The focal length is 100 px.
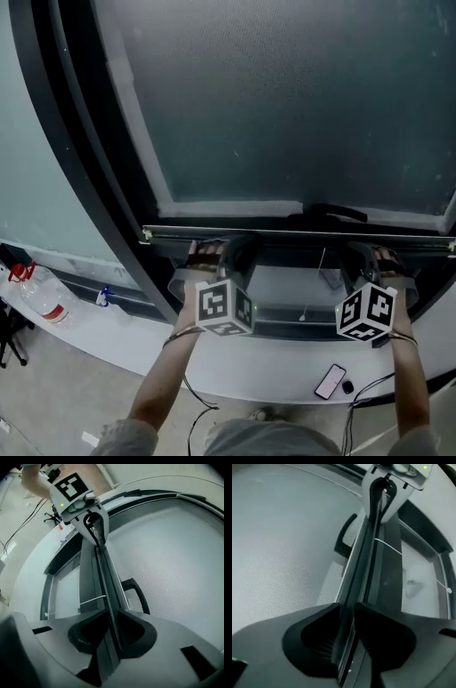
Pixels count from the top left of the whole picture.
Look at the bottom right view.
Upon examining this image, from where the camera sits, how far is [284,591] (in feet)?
0.596

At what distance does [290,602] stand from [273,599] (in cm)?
3.4

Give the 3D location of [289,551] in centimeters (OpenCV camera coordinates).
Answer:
(-12.7, -5.2, 20.4)

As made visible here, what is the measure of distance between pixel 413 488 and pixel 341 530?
0.181 m

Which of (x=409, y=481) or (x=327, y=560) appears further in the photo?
(x=327, y=560)

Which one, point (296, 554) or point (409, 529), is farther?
point (409, 529)

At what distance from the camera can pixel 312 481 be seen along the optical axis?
0.304 metres

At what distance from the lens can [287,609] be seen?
17.6cm

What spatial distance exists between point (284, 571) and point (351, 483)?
480mm

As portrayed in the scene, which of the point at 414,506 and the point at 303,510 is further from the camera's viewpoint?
the point at 414,506

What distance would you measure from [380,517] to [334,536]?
0.454ft

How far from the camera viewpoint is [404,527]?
50.1 centimetres

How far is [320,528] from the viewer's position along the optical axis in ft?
0.826

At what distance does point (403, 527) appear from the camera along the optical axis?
50.3 cm

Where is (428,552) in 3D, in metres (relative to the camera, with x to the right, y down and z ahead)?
(0.650, -0.155, 0.584)

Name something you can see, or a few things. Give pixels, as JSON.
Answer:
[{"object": "bar", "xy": [364, 554]}]

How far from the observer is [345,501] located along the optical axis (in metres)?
0.330

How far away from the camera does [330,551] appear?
243 mm
